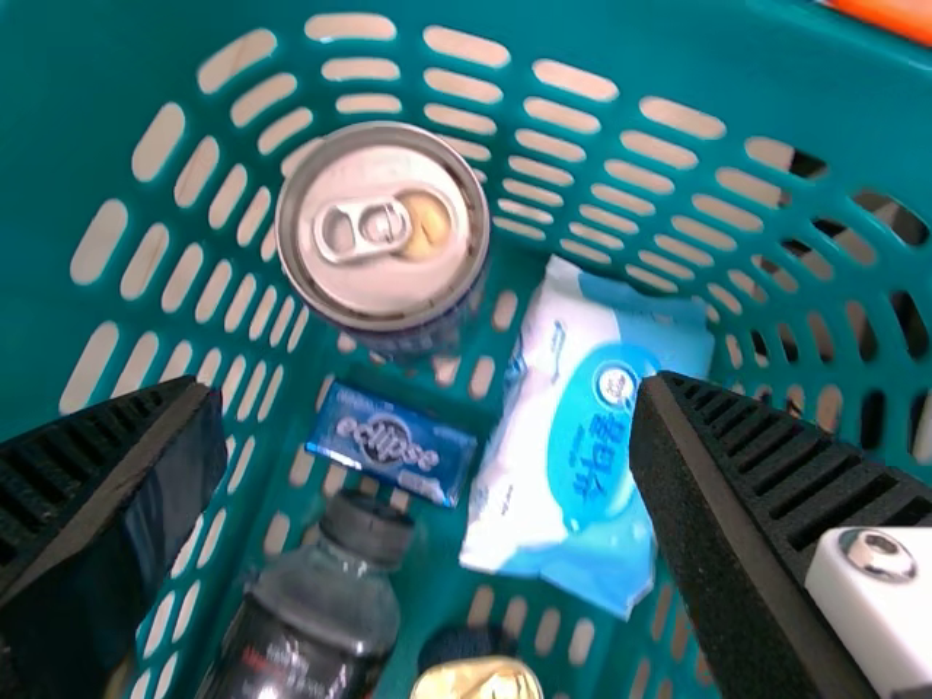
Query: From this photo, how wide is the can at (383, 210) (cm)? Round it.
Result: about 6 centimeters
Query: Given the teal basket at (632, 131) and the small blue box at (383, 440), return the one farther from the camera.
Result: the small blue box
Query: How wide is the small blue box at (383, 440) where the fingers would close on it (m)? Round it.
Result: about 0.03 meters
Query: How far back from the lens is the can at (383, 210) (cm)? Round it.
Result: about 15 centimeters
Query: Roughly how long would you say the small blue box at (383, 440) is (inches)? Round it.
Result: about 3 inches
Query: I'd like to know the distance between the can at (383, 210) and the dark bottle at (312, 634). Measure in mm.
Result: about 167 millimeters
